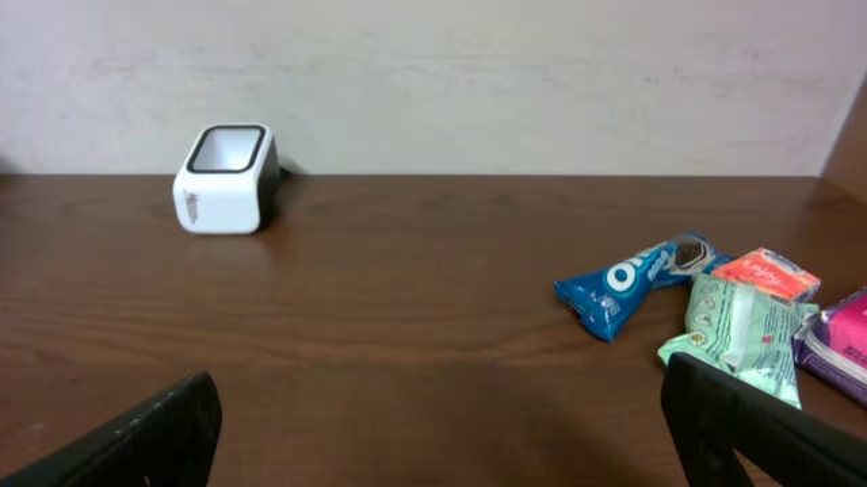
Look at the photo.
Query: How far across, left or right, is the white scanner near x=222, y=176 from the jaws?
Result: Probably 8.5 in to the left.
Query: In the approach direction, what's the distance between the fingertips and the white scanner near x=222, y=176?
Result: Still 14.4 in.
